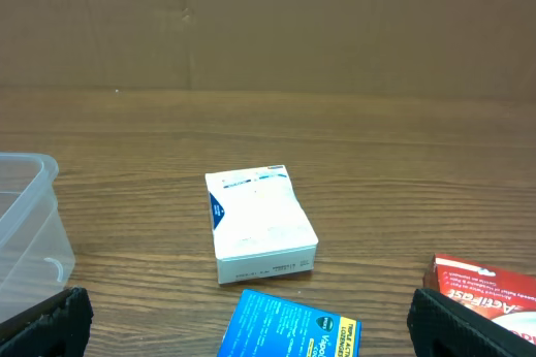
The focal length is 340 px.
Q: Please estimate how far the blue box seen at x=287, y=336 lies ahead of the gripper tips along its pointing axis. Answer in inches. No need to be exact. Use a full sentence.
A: Only counting the approach direction, the blue box seen at x=287, y=336 is forward of the fingertip plane by 3 in.
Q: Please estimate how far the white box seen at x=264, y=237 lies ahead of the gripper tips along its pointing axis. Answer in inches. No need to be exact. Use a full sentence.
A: Only counting the approach direction, the white box seen at x=264, y=237 is forward of the fingertip plane by 6 in.
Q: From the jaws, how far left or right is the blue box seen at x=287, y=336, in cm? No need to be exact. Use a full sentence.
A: Measured sideways from the fingers, the position of the blue box seen at x=287, y=336 is 3 cm right.
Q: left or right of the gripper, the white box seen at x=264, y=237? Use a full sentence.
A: With respect to the fingers, the white box seen at x=264, y=237 is located on the right.
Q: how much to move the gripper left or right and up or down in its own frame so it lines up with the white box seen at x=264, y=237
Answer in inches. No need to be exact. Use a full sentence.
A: The in-plane displacement from the gripper axis to the white box seen at x=264, y=237 amounts to 1 in right and 3 in down.
